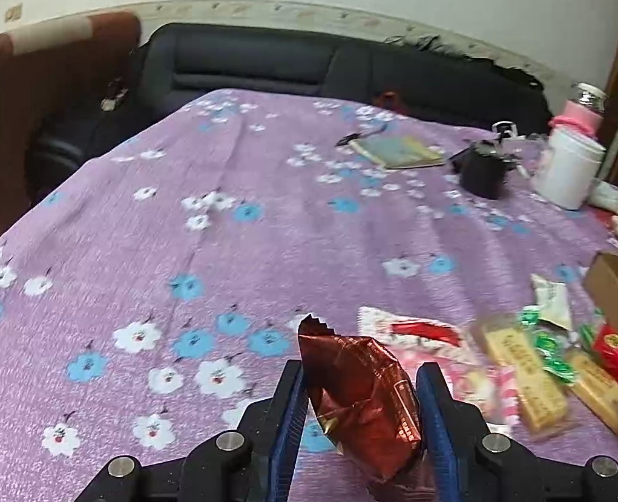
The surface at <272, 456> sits 7.4 cm from the camera.
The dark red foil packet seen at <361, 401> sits 9.6 cm from the camera.
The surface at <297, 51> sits 132.3 cm from the camera.
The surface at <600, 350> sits 18.8 cm from the camera.
